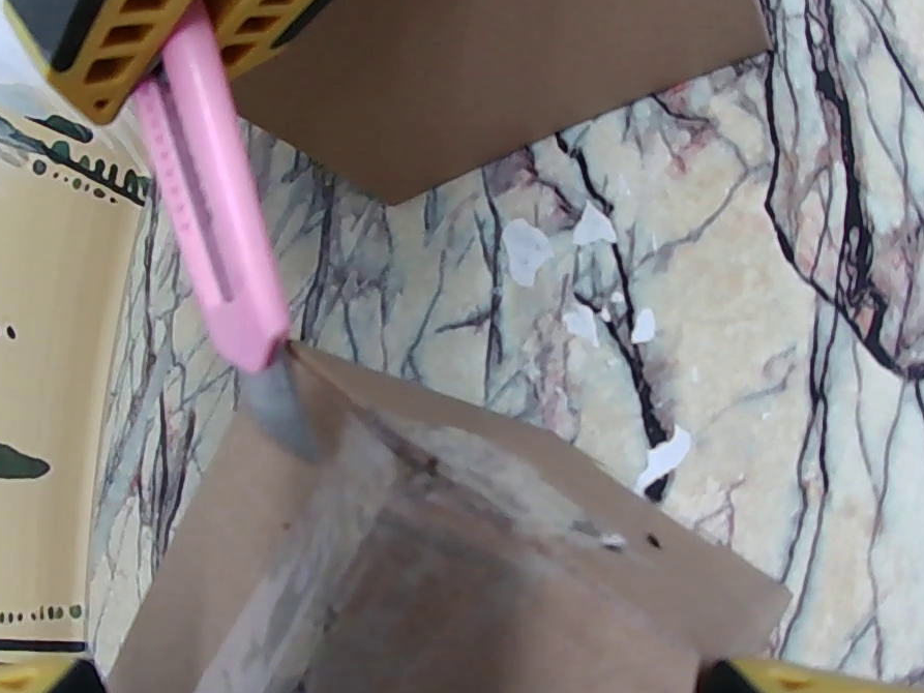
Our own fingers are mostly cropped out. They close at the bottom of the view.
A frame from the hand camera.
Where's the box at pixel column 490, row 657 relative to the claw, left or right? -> Right.
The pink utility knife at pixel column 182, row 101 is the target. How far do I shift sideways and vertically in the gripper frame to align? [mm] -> Left by 38mm; up by 72mm.
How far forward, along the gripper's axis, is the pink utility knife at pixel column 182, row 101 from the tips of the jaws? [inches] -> Approximately 3.3in.
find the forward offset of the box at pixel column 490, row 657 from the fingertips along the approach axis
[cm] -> Approximately 1.4cm.
